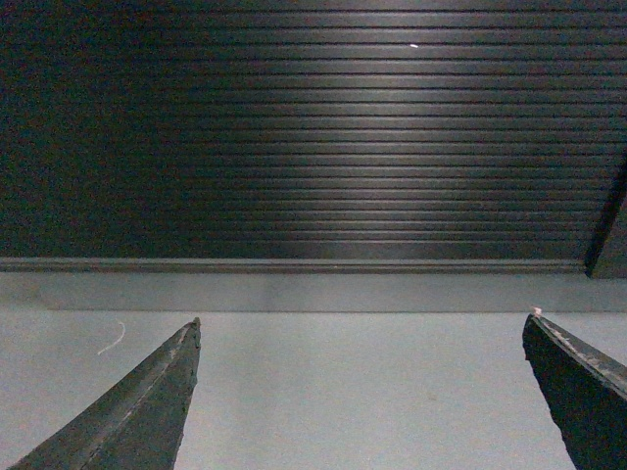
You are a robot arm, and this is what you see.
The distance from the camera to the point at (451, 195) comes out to 74.3 cm.
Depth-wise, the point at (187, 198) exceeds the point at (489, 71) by 10.6 cm.
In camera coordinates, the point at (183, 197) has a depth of 74.8 cm.
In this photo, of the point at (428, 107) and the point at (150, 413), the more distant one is the point at (428, 107).
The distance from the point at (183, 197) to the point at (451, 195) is 50.8 cm.
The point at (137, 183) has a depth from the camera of 73.3 cm.
